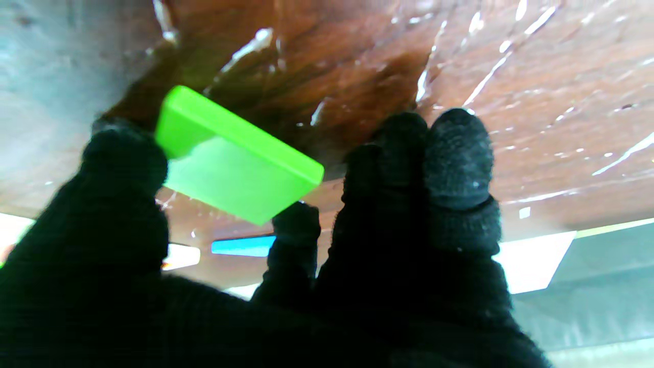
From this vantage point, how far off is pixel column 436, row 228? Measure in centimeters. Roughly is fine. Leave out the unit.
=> 8
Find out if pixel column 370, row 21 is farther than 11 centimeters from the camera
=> no
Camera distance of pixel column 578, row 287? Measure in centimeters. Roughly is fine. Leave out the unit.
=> 41
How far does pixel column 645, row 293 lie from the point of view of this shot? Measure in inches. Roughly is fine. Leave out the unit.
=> 15
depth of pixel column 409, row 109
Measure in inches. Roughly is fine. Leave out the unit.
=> 4
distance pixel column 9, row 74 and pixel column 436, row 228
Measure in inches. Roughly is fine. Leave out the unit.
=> 5
